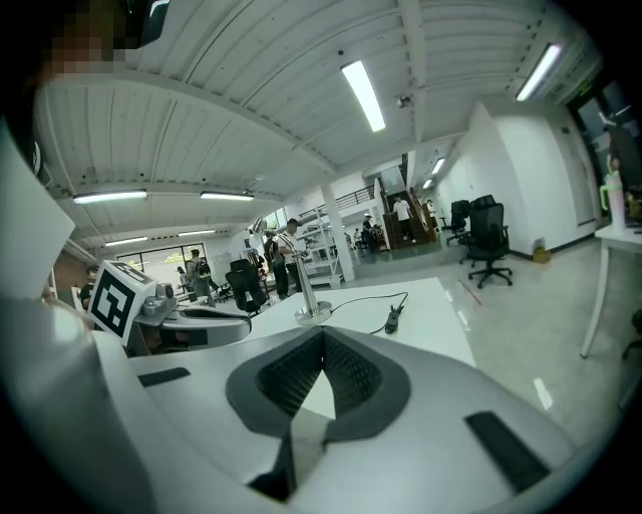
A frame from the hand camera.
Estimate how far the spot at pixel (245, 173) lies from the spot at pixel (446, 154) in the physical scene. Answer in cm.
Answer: My estimate is 541cm.
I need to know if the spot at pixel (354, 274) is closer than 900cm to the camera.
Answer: Yes.
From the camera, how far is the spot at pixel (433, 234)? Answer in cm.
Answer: It's 414cm away.
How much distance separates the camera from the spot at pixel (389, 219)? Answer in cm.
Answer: The depth is 486cm.
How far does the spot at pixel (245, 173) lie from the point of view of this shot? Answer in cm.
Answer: Approximately 271cm.
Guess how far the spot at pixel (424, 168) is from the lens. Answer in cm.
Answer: Around 405cm.
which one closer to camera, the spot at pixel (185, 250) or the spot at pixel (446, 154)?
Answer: Pretty sure it's the spot at pixel (446, 154).
